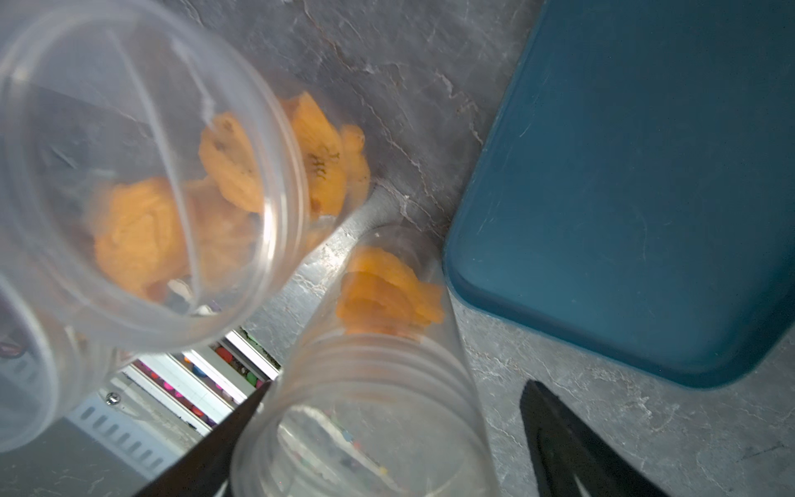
How far above or below the gripper's pointing line does the blue tray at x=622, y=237 sit in the in-hand camera?
Looks like 0.014 m up.
How far left/right must the TCP travel to sit in line with the blue tray?
It's 0.135 m to the right.
